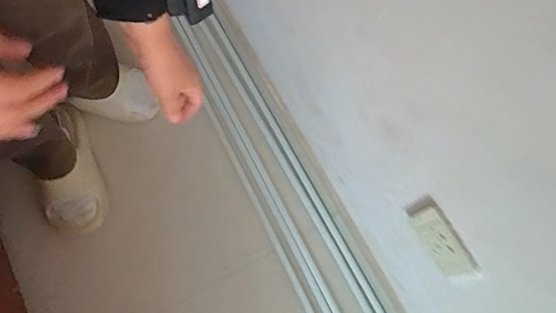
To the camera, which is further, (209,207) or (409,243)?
(209,207)

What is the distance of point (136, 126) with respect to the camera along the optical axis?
2.985ft

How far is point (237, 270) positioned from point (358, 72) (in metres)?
0.519

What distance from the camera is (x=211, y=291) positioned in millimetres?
865

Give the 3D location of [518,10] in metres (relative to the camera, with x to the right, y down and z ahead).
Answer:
(0.171, -0.103, 0.297)

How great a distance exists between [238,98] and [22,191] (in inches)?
18.67

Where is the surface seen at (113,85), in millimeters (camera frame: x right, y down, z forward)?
(-328, -141, 833)

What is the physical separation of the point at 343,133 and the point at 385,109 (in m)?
0.155

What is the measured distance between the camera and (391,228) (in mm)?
644

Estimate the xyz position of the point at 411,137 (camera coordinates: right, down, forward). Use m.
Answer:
(0.151, -0.022, 0.473)

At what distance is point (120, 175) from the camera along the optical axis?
2.965 feet

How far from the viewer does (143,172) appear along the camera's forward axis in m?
0.909

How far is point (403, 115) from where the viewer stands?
0.469 meters

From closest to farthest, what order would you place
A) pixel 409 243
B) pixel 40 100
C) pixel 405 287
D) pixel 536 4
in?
1. pixel 536 4
2. pixel 40 100
3. pixel 409 243
4. pixel 405 287

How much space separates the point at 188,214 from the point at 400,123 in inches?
22.11

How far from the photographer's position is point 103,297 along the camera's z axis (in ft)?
2.698

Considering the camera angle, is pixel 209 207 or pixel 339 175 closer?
pixel 339 175

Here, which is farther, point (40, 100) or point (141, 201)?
point (141, 201)

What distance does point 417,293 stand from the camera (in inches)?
26.38

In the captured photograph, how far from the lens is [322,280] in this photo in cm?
85.2

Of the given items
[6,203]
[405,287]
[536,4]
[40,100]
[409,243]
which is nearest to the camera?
[536,4]

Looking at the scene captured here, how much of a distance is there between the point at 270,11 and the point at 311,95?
160 millimetres

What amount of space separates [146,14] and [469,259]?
1.414 feet
